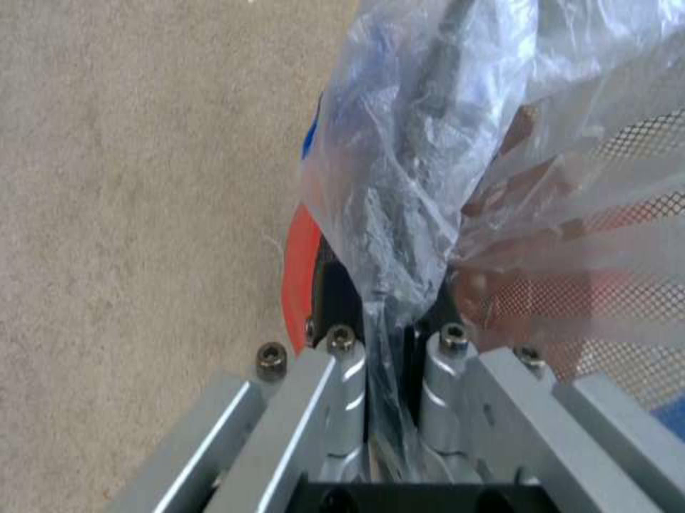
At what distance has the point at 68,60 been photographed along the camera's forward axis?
0.361 m

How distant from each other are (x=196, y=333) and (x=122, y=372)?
0.263 feet

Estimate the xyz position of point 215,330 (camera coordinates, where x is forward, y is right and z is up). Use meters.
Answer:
(0.392, -0.143, -0.062)

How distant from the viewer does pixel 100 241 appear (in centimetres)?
36.6

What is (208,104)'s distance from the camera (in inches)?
15.50

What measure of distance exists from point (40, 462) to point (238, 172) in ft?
0.984

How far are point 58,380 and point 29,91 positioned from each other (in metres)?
0.224

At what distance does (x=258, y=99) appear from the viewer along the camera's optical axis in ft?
1.334

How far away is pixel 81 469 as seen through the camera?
358mm

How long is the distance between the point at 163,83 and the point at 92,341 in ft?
0.728

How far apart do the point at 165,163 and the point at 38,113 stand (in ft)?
0.411

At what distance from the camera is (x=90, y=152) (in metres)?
0.365

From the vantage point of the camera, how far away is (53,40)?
35.8cm

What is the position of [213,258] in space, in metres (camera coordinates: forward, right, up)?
(0.393, -0.146, -0.002)

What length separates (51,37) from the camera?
0.357m

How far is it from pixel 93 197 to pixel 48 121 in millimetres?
71

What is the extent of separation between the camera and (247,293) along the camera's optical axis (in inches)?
15.78

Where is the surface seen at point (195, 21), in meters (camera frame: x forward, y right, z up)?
(0.392, -0.167, 0.200)
